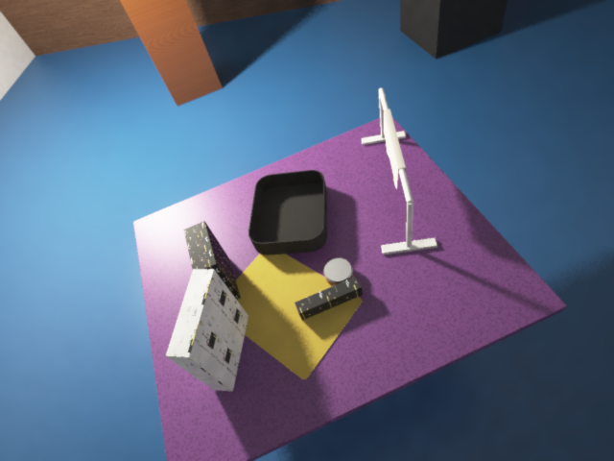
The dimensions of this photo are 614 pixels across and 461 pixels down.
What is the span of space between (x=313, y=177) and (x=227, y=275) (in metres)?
0.473

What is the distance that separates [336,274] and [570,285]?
1163 millimetres

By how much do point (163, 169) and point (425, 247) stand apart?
2011 mm

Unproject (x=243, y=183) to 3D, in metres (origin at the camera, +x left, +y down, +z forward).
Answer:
(0.240, -0.175, 1.487)

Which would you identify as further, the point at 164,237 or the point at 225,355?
the point at 164,237

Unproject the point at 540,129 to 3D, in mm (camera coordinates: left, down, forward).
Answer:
(-1307, -566, 2215)

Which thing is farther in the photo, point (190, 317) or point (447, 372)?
point (447, 372)

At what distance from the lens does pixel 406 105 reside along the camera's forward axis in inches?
100.37

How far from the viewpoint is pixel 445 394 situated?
1522mm

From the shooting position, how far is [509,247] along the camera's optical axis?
113.0 cm

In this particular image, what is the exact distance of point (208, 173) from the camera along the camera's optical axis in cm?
252.5

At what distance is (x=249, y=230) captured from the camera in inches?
49.67

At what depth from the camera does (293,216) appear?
1.341 meters

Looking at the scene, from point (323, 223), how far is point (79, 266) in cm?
172.9

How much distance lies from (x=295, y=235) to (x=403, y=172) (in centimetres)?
41.0

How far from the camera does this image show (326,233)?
1.264m

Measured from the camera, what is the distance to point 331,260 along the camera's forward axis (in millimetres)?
1172

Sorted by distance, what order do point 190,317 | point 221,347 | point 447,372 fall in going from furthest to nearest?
point 447,372 > point 221,347 > point 190,317

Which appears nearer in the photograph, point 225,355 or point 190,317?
point 190,317

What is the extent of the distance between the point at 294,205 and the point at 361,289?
0.418m

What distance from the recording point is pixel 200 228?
1122 millimetres

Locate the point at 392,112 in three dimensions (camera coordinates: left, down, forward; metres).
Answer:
(-0.549, -0.751, 2.530)

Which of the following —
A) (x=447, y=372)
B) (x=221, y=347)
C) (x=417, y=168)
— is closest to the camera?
(x=221, y=347)
